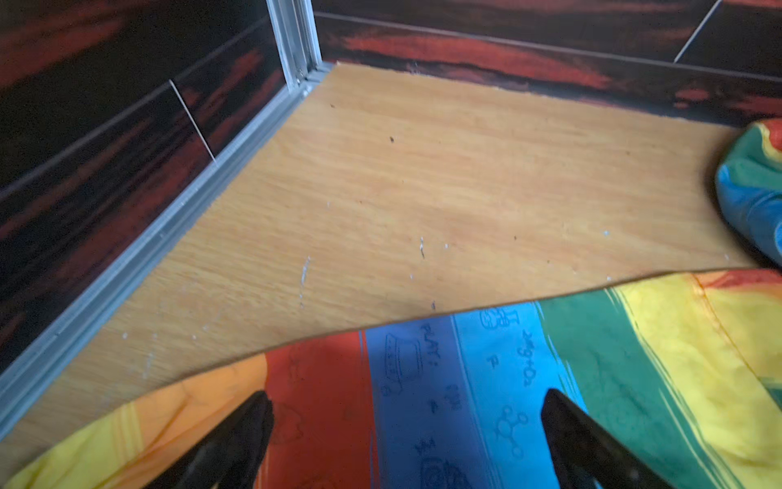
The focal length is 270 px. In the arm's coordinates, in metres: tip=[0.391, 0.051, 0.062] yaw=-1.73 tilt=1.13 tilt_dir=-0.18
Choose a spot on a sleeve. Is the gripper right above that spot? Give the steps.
Sleeve: pixel (422, 381)
Spot straight below the gripper: (389, 421)
Offset right in the picture ≈ 0.018 m
Offset up in the picture ≈ 0.018 m
Picture right, in the arm's axes = (cos(yaw), sin(yaw)) = (cos(-1.73), sin(-1.73)) = (-0.159, -0.987)
Picture up, in the arm's axes = (-sin(yaw), cos(yaw)) = (0.987, -0.159)
Move = offset right * picture right + offset up * picture up = 0.018 * (-0.159, -0.987) + 0.018 * (0.987, -0.159) = (0.015, -0.021) m
New position = tip + move = (0.391, 0.051) + (0.015, -0.021) = (0.406, 0.030) m
Distance to move = sqrt(0.015^2 + (-0.021)^2) = 0.026 m
Lined up (within 0.02 m)? 0.026 >= 0.02, so no
